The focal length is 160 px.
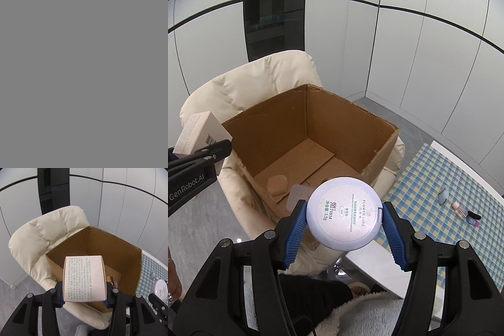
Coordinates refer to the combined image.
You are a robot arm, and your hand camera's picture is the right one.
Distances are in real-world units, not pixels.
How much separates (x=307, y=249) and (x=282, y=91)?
1.651 ft

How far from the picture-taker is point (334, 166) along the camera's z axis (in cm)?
50.7

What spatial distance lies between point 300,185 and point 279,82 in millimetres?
363

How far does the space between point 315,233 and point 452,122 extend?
1.418 meters

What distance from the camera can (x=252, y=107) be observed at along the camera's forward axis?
32.8 cm

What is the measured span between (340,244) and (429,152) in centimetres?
55.4

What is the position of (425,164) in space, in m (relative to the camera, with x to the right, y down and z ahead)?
(0.305, -0.011, 0.482)

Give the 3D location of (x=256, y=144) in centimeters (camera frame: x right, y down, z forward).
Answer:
(-22.4, -6.5, 40.5)

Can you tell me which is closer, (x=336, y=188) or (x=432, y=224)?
(x=336, y=188)

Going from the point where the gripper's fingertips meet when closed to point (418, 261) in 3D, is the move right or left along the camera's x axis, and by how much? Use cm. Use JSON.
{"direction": "right", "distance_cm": 3.0}

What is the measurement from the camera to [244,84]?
392 millimetres

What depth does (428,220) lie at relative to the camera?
36.5 centimetres

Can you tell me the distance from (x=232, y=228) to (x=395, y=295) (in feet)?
2.924

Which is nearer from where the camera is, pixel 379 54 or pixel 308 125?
pixel 308 125

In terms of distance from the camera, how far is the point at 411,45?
0.897 metres

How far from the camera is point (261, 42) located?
1.954ft

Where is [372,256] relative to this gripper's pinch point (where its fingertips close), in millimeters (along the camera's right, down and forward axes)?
(74, 169, 185)

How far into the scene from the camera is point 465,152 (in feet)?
3.498

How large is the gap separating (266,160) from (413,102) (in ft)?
4.346

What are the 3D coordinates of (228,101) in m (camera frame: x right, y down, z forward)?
(-0.334, -0.200, 0.373)

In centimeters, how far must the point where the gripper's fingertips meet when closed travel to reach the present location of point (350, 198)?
2.3

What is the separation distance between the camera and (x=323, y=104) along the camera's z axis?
423mm

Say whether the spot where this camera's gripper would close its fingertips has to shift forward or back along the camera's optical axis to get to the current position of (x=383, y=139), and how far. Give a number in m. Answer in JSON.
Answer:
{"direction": "forward", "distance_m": 0.228}

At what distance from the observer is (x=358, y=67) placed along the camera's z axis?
4.120ft

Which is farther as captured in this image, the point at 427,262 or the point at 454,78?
the point at 454,78

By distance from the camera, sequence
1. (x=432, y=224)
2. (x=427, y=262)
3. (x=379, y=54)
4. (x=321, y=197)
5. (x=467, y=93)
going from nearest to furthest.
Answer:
1. (x=427, y=262)
2. (x=321, y=197)
3. (x=432, y=224)
4. (x=467, y=93)
5. (x=379, y=54)

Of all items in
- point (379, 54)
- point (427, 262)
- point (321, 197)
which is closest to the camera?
point (427, 262)
